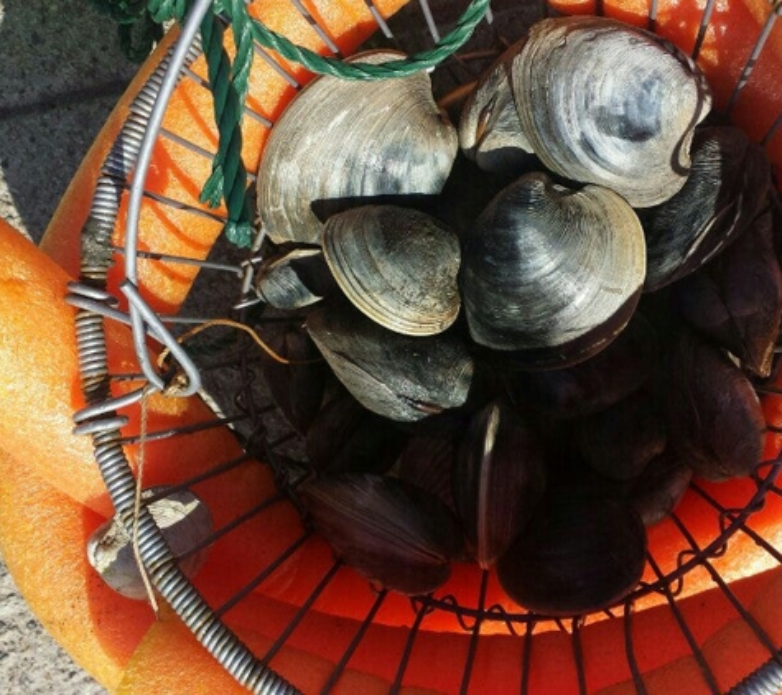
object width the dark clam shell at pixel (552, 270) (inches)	3.4
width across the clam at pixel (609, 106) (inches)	3.4
